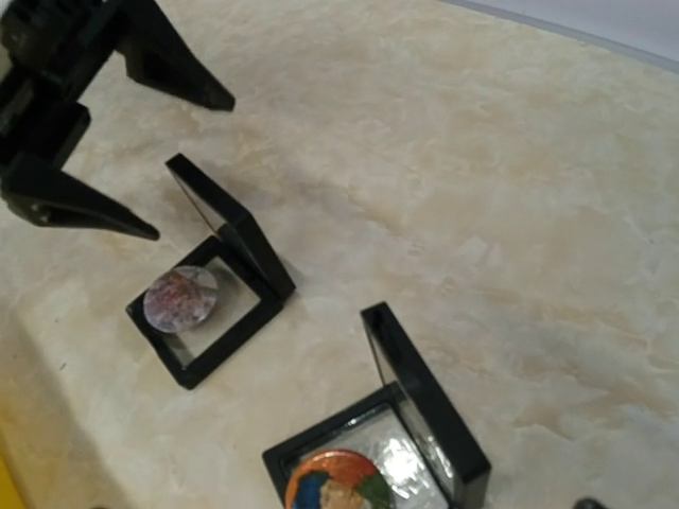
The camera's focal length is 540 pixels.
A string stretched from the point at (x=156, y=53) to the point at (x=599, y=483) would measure 29 cm.
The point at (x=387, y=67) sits 39 cm from the camera.
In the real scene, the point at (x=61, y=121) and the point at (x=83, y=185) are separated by 5 cm, point to point.
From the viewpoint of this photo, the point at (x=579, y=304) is 25 cm away.
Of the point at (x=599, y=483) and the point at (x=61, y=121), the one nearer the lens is the point at (x=599, y=483).
